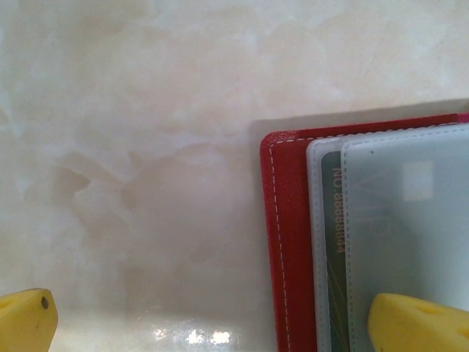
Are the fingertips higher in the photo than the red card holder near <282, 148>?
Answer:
No.
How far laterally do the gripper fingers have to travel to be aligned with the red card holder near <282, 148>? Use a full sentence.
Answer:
The horizontal offset in the image from the tool tip to the red card holder near <282, 148> is 0.8 in right.
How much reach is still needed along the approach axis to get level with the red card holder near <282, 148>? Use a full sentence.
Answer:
Along the tool axis, the red card holder near <282, 148> sits beyond the tool tip by 1.0 in.
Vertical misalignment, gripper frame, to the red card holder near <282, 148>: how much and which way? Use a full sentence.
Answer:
The up/down offset of the red card holder near <282, 148> from the tool axis, in the gripper frame, is 1.6 in up.
